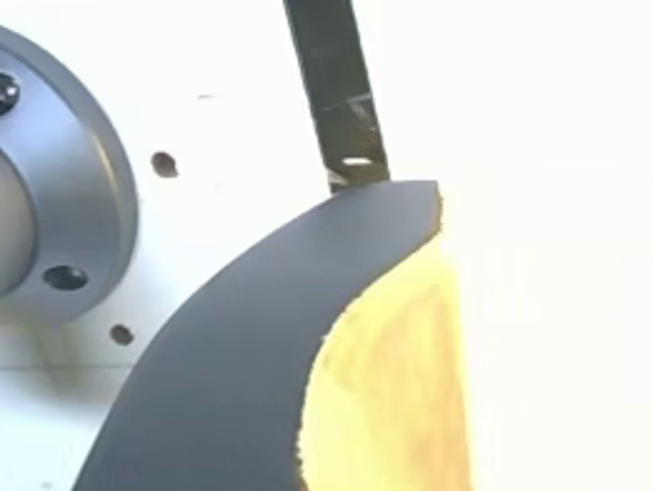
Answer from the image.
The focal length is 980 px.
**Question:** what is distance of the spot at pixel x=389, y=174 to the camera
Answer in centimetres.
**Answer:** I'd say 29.2 centimetres.

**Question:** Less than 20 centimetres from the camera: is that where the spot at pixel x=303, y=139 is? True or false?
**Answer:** false

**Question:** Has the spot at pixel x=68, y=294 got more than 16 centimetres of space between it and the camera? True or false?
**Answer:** true

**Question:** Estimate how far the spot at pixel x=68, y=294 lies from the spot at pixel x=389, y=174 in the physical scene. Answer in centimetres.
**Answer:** They're about 11.6 centimetres apart.

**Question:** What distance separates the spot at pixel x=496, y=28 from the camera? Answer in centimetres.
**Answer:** Roughly 26.2 centimetres.

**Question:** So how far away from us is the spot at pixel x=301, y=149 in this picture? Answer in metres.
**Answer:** About 0.297 metres from the camera.

